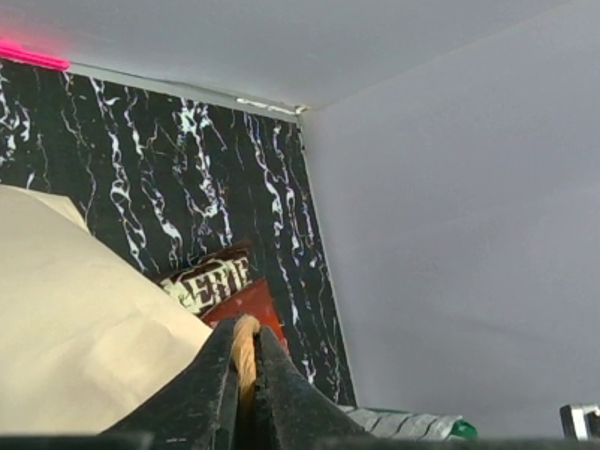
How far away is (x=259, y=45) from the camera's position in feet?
2.400

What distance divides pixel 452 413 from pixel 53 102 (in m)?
0.679

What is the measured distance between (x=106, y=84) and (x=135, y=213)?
0.150 meters

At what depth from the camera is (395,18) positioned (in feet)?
2.479

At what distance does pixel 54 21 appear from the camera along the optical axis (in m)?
0.558

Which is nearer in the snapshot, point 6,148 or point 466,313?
point 6,148

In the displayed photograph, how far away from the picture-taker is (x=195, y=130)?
753mm

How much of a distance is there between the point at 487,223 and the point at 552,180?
0.330 ft

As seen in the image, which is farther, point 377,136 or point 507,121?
point 377,136

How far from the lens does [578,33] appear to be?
31.03 inches

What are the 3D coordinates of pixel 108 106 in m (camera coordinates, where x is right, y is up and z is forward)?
(-0.213, 0.131, 0.645)

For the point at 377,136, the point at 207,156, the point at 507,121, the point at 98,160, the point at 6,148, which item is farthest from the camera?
the point at 377,136

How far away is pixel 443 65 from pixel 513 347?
1.366ft

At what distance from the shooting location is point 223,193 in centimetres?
76.7

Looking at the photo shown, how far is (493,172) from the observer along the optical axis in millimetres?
840

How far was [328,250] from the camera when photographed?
0.951 m

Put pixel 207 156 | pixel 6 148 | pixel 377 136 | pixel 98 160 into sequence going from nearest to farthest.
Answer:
1. pixel 6 148
2. pixel 98 160
3. pixel 207 156
4. pixel 377 136

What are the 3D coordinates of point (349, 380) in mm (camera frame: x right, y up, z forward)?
(75, -239, 897)

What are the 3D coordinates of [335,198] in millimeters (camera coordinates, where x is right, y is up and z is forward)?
(58, 43, 983)

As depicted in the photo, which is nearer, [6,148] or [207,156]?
[6,148]

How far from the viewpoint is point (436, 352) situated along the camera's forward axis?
0.875 metres

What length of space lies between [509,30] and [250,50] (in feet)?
1.196

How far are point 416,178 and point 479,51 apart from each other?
0.196 meters
